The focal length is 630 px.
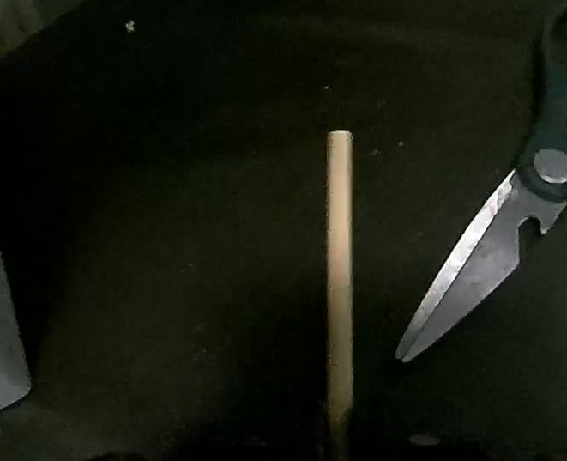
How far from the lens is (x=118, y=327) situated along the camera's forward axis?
19.7cm

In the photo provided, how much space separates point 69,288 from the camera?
0.206m

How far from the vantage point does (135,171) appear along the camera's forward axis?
9.15 inches

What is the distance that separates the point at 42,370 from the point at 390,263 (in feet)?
0.385

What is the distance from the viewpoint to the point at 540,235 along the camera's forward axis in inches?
8.00

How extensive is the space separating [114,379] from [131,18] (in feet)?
0.577

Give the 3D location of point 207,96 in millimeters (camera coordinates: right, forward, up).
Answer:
(-31, 251, 54)

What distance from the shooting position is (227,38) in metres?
0.270

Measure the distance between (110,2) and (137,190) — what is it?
12.4 cm

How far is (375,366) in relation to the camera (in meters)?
0.184

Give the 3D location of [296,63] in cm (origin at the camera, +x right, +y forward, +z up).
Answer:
(0.5, 25.8, 6.9)

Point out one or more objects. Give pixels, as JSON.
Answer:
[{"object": "chopstick", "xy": [339, 269]}]

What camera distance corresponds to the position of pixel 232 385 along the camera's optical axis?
0.183 metres

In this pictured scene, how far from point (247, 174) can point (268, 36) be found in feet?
0.252

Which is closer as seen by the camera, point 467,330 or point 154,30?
point 467,330

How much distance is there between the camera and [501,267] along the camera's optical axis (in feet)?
0.645

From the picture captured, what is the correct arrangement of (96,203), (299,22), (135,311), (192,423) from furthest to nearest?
(299,22) → (96,203) → (135,311) → (192,423)

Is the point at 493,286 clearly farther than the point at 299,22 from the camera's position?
No
